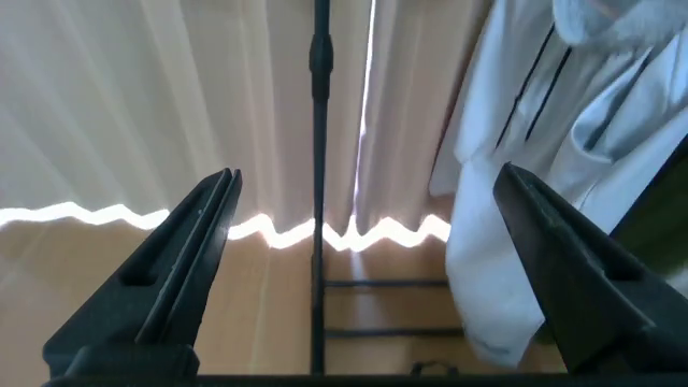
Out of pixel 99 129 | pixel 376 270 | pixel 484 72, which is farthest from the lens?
pixel 376 270

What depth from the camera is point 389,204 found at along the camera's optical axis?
3.899 feet

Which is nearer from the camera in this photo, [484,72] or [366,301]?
[484,72]

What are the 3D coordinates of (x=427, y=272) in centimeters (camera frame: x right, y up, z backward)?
(31.4, -27.4, -123.7)

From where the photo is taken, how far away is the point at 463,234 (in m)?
0.772

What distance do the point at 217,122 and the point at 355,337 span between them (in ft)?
2.545

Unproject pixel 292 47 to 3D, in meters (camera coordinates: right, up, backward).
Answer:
(-0.102, 0.330, -0.779)

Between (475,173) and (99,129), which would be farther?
(99,129)

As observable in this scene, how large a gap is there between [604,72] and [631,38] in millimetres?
51

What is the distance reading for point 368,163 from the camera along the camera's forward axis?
3.405ft

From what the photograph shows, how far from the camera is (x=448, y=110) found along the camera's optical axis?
2.922 ft

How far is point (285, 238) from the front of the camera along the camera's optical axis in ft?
4.338

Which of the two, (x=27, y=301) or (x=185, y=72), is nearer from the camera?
(x=185, y=72)

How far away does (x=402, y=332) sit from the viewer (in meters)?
1.125

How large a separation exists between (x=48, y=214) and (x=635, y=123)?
170.5 centimetres

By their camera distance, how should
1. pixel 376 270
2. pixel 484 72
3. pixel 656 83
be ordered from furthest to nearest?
pixel 376 270 > pixel 484 72 > pixel 656 83

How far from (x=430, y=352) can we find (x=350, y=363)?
0.254 metres

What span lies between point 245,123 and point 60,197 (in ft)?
2.604

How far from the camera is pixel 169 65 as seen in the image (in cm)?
82.5

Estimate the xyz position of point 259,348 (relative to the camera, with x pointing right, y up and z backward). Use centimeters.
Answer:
(-24.0, -46.6, -105.9)

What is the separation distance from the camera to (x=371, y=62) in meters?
0.813

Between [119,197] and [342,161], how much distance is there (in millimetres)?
797

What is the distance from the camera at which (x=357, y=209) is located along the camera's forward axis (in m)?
1.204
